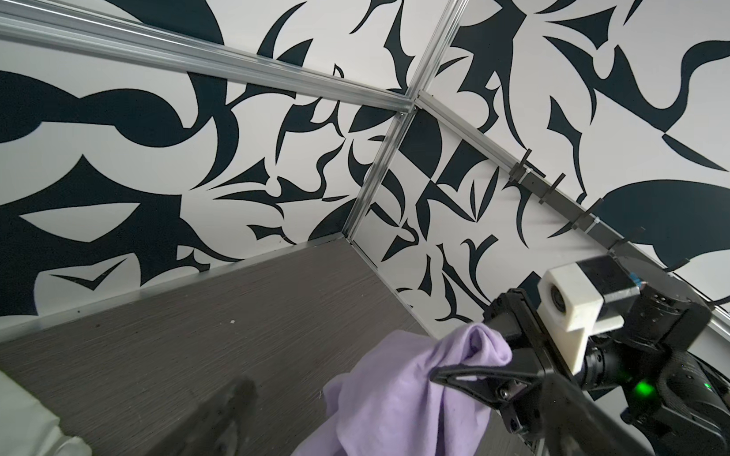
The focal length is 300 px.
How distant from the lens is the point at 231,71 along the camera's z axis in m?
0.417

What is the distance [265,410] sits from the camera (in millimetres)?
509

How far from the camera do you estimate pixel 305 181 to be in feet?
2.371

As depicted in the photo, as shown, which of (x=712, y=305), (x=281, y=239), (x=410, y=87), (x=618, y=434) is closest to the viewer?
(x=618, y=434)

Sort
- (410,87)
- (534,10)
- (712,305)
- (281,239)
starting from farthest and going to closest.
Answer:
(281,239) > (410,87) > (534,10) > (712,305)

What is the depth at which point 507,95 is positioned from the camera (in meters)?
0.616

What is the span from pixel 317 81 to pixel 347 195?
0.389 meters

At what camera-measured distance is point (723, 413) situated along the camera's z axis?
20.8 centimetres

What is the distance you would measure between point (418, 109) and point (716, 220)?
61.8 centimetres

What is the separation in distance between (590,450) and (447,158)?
0.711 metres

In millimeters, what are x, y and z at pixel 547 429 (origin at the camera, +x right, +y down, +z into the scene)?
(58, 60, 90)

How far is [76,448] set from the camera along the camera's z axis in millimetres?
395

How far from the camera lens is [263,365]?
559 millimetres

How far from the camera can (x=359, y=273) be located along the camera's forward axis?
0.843m

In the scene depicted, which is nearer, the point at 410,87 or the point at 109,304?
the point at 109,304

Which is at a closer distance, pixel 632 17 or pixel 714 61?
pixel 714 61

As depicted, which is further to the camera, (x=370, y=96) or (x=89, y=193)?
(x=370, y=96)

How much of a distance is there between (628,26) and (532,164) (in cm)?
26.3

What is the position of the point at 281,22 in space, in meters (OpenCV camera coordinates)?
(-0.122, -0.289, 0.454)

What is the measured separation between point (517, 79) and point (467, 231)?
1.105 feet

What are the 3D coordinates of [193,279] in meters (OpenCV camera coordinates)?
(-0.346, 0.098, 0.642)

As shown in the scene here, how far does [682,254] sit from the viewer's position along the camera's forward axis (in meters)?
0.470

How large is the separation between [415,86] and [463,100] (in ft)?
0.416
